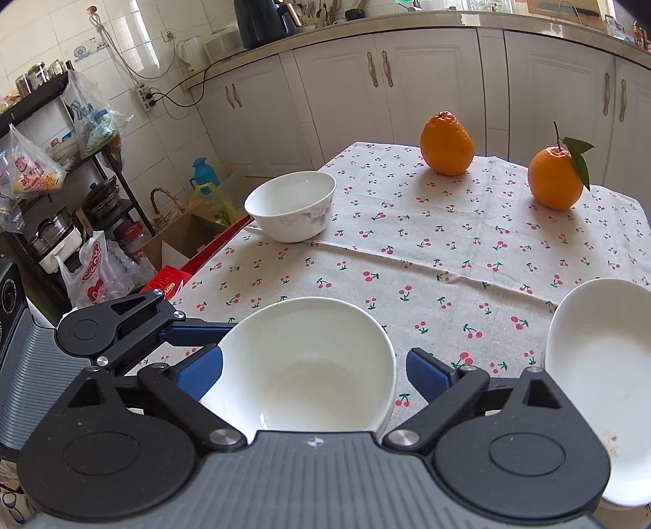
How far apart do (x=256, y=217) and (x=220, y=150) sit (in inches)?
67.46

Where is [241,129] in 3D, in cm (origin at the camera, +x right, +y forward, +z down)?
(-41.5, 151.9, -84.1)

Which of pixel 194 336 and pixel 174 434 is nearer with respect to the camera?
pixel 174 434

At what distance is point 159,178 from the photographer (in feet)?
5.036

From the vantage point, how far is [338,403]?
152 millimetres

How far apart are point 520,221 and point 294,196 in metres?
0.291

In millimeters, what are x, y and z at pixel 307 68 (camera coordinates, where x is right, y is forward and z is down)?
(-32, 1037, -869)

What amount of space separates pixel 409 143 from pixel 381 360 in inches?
44.30

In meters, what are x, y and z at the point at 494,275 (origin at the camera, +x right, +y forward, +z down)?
(0.173, 0.256, -0.004)

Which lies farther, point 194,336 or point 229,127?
point 229,127

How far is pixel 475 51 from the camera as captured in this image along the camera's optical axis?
0.643 meters

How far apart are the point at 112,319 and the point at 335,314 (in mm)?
138

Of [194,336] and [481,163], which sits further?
[481,163]

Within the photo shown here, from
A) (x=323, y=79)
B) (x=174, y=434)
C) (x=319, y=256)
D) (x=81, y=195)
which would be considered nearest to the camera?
(x=174, y=434)

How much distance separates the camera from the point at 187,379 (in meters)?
0.098

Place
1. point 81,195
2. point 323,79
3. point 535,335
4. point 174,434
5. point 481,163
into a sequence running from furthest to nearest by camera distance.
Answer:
point 81,195 > point 323,79 > point 481,163 > point 535,335 > point 174,434

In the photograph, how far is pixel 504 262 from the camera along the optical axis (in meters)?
0.263

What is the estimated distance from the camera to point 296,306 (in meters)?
0.173

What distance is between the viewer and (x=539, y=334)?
7.86 inches

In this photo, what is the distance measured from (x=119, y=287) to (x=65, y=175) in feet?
1.668

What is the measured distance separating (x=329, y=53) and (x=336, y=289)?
1.086 metres

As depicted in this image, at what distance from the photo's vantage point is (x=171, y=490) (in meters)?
0.039

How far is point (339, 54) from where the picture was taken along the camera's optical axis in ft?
3.018
